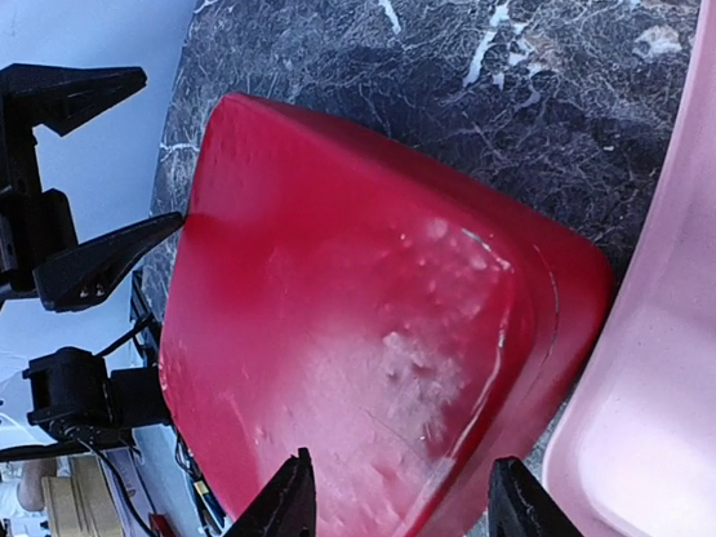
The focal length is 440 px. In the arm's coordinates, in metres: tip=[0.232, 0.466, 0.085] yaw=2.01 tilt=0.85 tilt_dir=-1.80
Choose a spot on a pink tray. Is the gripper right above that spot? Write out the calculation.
Pink tray: at (710, 359)
Where the gripper would land: (416, 471)
Error right in the image ≈ 0.059 m
Error up in the image ≈ 0.021 m
Image right, in the arm's axes = (cos(yaw), sin(yaw)) = (cos(2.01), sin(2.01)) = (-0.425, 0.905)
Image up, in the arm's axes = (-sin(yaw), cos(yaw)) = (-0.905, -0.425)
Move = error right × image right + error up × image up = 0.059 × (-0.425, 0.905) + 0.021 × (-0.905, -0.425) = (-0.044, 0.044) m
New position = tip + move = (0.232, 0.466) + (-0.044, 0.044) = (0.188, 0.510) m
Length of the move = √((-0.044)² + 0.044²) = 0.062 m
Lined up (within 0.02 m)? 0.062 ≥ 0.02, so no
